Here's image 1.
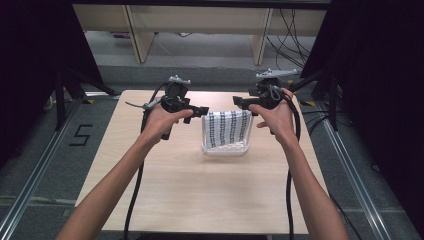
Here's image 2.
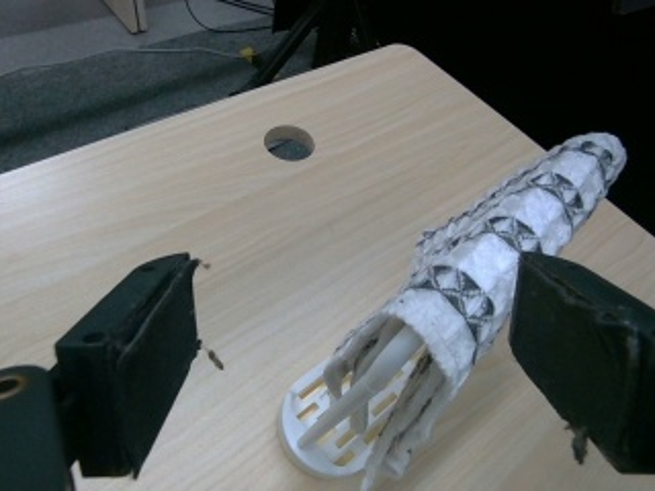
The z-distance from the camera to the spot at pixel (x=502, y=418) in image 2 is 31.7 centimetres.
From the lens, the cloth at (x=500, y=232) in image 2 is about 14.6 centimetres away.
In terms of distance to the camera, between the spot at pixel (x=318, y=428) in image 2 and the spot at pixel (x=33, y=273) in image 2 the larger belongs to the spot at pixel (x=33, y=273) in image 2.
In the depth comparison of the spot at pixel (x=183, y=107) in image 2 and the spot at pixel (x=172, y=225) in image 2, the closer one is the spot at pixel (x=172, y=225) in image 2.
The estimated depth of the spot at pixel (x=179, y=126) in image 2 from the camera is 41.9 centimetres.
